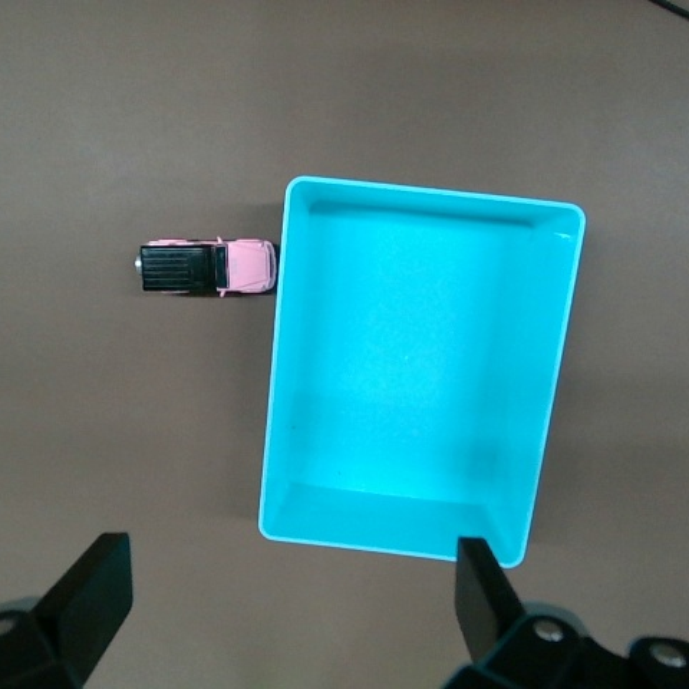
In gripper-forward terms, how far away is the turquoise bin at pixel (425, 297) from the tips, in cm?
39.9 cm.
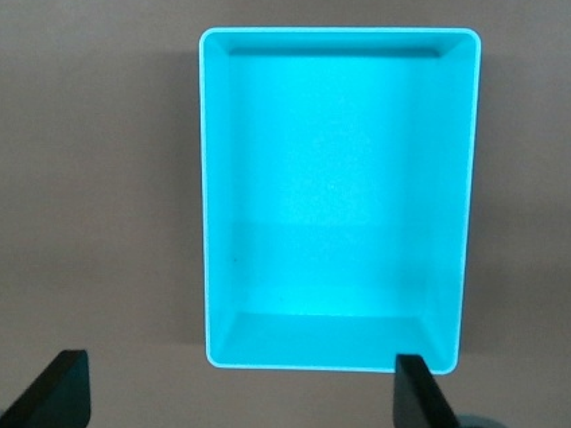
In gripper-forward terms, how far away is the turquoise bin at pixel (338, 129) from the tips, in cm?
40.1 cm.
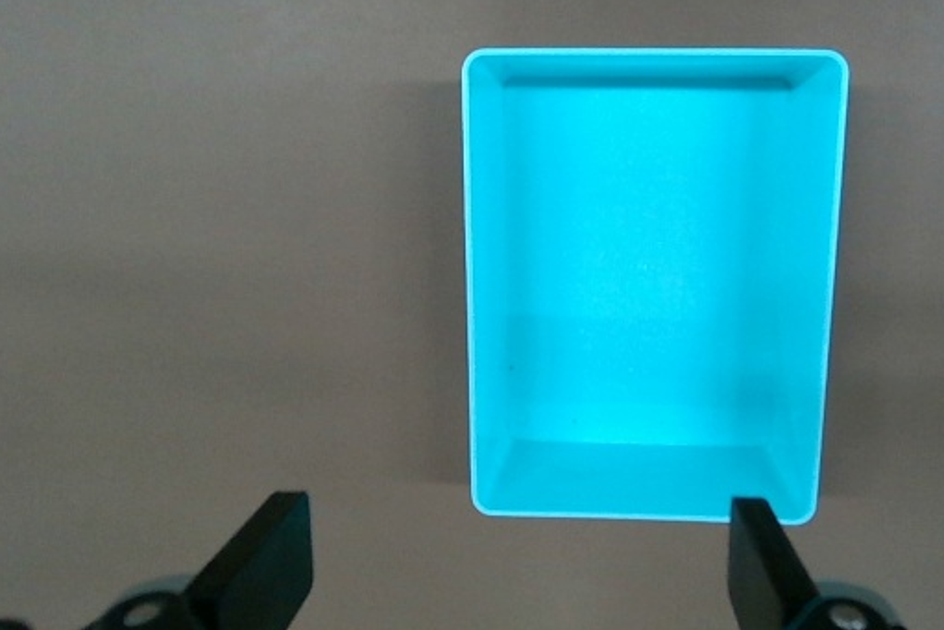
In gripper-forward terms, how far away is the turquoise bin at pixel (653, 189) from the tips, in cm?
40.1 cm.
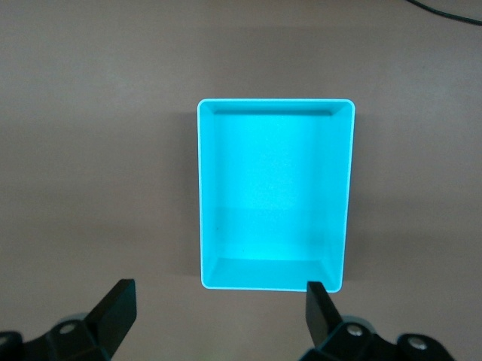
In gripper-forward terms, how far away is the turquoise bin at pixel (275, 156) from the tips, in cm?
40.1 cm.
